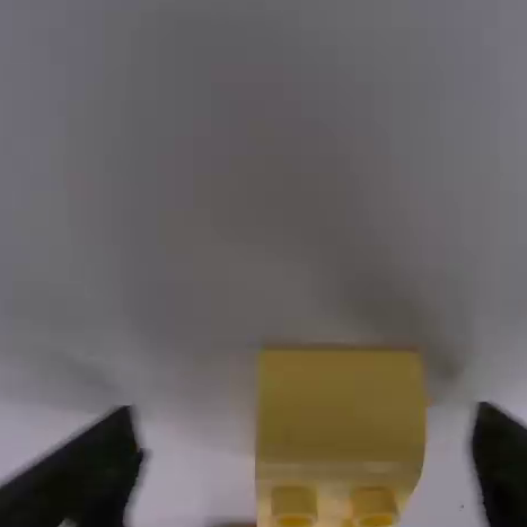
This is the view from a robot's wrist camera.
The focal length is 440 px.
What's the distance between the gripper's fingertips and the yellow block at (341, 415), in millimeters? The gap is 16 mm.
